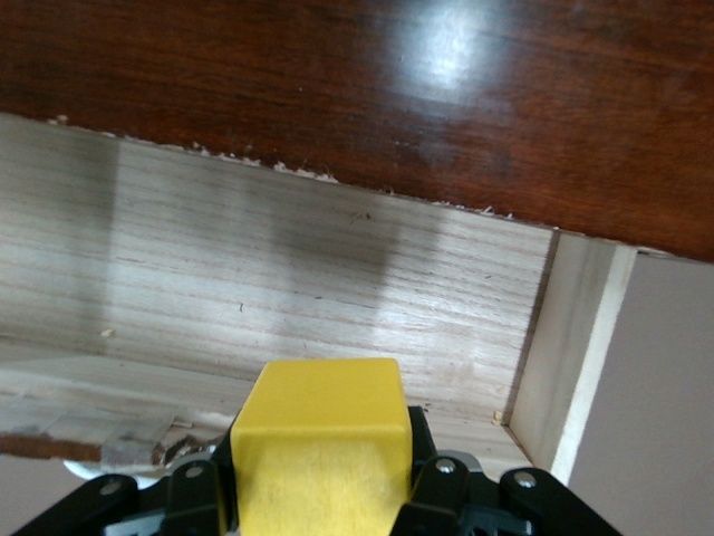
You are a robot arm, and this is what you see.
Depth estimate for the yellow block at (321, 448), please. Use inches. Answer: It's 4.7 inches away.
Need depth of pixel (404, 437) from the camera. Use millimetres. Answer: I'd say 118 millimetres.
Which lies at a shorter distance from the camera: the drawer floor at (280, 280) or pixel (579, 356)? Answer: Pixel (579, 356), by the look of it.
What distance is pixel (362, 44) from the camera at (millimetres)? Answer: Somewhere near 136 millimetres.
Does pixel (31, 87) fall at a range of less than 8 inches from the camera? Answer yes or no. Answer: yes
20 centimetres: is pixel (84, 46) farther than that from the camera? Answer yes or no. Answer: no
